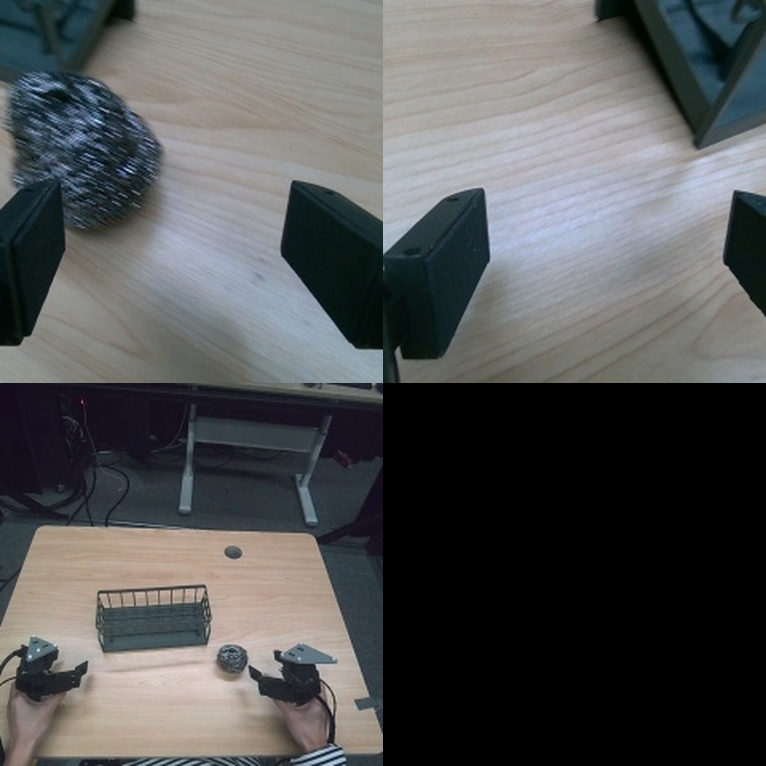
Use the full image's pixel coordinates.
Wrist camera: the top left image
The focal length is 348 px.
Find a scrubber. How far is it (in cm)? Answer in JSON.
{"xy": [81, 147], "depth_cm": 13.3}
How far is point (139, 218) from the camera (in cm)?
15.8
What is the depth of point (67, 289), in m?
0.141
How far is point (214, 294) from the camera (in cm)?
13.7
